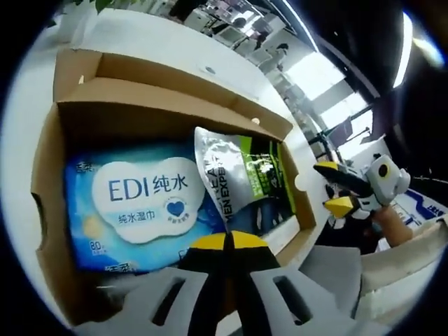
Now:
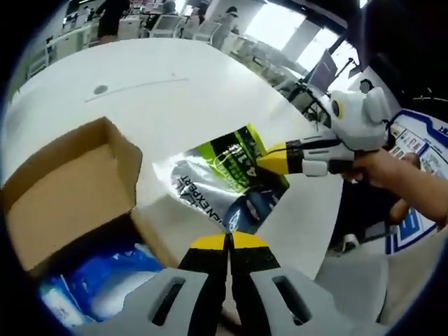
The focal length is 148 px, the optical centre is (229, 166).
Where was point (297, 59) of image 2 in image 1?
[322, 113]
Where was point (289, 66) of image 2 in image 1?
[313, 117]
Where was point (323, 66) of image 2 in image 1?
[342, 127]
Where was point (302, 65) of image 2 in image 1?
[323, 120]
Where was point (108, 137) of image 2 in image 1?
[236, 106]
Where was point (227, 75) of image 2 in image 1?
[277, 108]
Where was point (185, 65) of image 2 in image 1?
[256, 87]
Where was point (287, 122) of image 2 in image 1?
[305, 156]
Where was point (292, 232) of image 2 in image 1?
hidden
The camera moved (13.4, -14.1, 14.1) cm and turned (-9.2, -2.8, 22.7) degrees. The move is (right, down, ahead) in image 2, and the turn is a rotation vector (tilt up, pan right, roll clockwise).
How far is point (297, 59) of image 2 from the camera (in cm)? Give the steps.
In image 1: (322, 113)
Lens distortion: too large to triangulate
Depth by eye ~ 320.4 cm
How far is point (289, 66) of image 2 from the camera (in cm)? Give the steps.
In image 1: (313, 117)
Lens distortion: too large to triangulate
Depth by eye ~ 329.0 cm
